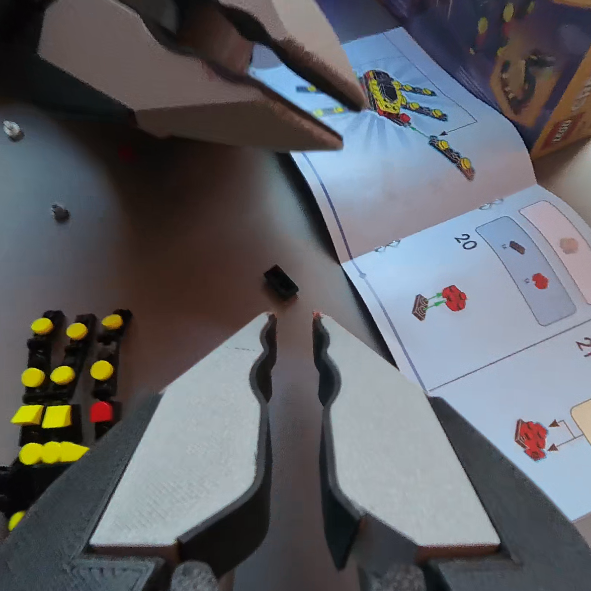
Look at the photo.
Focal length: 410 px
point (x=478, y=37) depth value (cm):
21.0
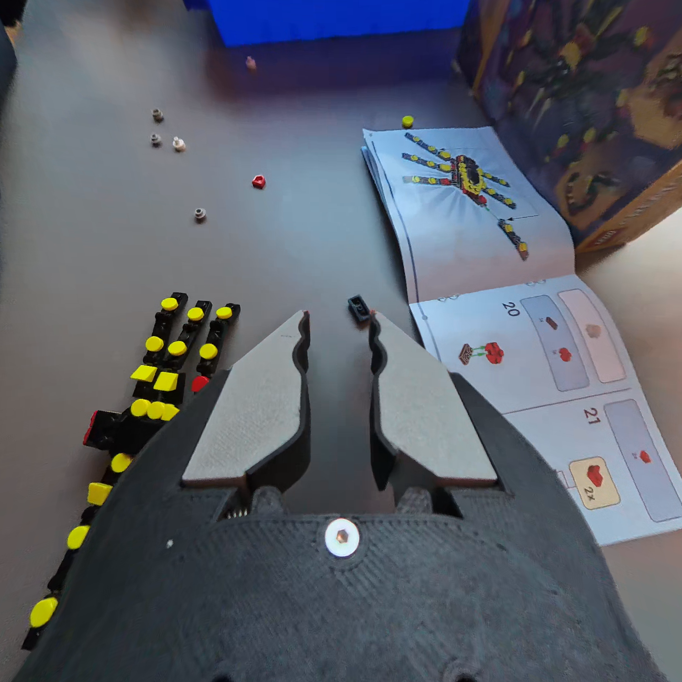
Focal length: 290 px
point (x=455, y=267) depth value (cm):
16.8
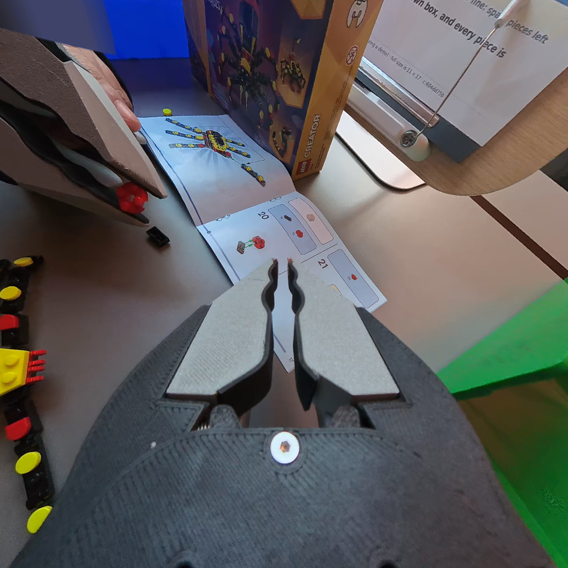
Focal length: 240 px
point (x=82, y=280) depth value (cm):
15.9
